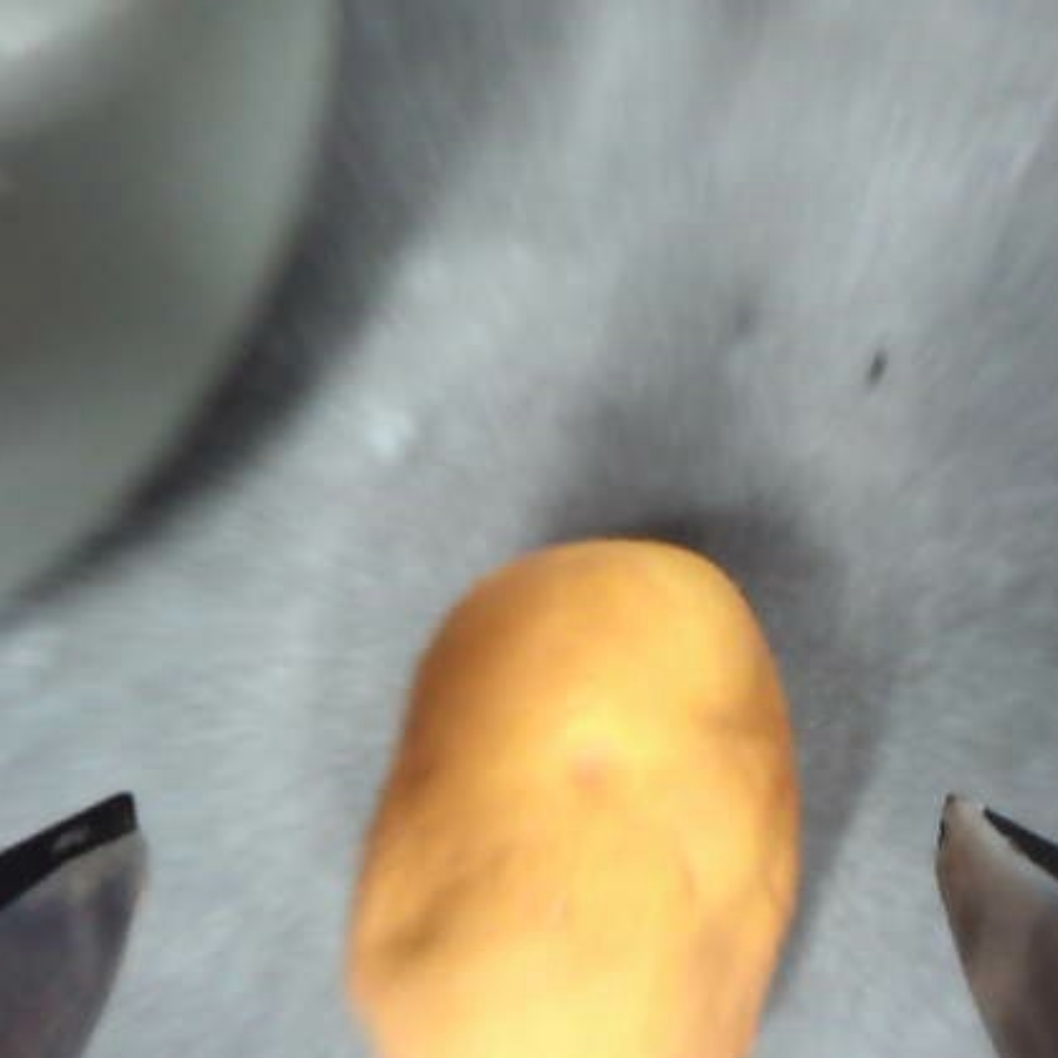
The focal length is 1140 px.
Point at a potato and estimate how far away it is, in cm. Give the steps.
Position in the image: (583, 839)
Edge pixels: (372, 823), (796, 896)
Apparent size = √((796 - 372)² + (896 - 823)²) = 430 px
Actual size ≈ 6.0 cm
Depth = focal length · actual size / apparent size = 1140 · 6.0 / 430 = 15.9 cm
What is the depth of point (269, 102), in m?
0.17
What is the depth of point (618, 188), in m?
0.21
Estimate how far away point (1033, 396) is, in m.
0.20
